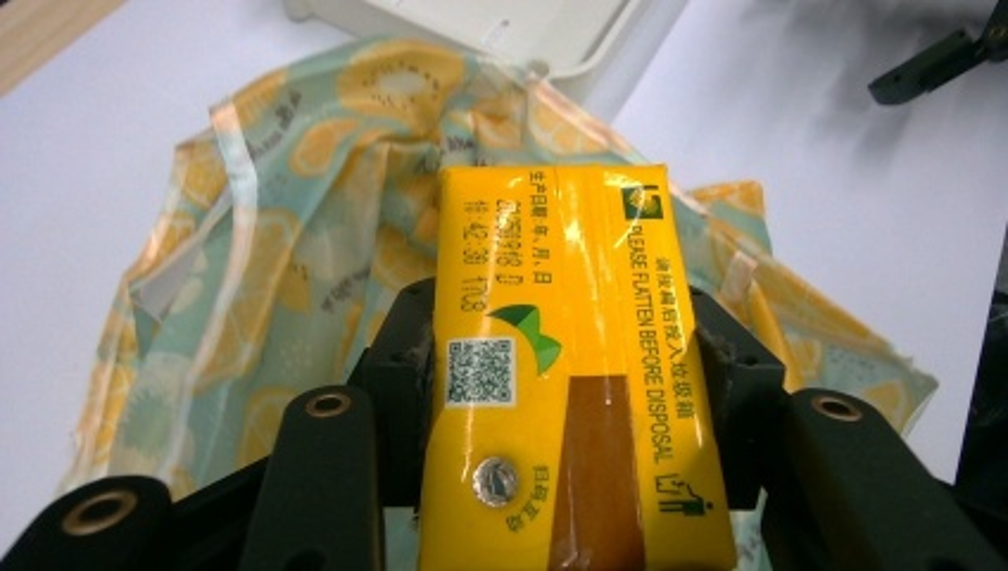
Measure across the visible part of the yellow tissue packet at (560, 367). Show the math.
Real size ≈ 4.0 cm
Opposite edges: (436, 367), (700, 367)
Size in the image = 700 - 436 = 264 px
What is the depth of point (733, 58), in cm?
30.3
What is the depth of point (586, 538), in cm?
6.6
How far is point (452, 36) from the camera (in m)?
0.26
